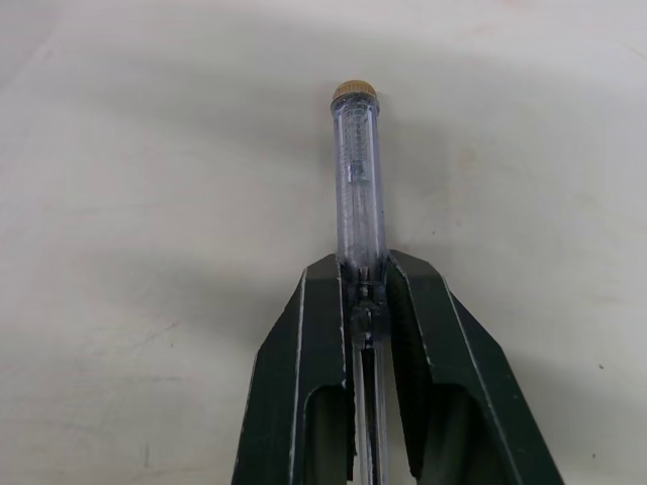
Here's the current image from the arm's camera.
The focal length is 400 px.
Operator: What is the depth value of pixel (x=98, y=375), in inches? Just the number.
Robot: 3.8
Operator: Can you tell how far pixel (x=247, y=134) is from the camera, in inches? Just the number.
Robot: 4.7
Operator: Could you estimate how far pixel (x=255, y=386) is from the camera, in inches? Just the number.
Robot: 2.4
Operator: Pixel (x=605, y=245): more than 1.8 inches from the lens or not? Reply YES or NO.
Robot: YES.
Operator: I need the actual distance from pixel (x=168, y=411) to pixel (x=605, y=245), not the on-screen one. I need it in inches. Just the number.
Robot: 4.8
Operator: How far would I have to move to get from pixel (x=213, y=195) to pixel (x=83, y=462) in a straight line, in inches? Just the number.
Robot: 2.8
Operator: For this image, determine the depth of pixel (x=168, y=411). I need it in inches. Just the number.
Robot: 3.6
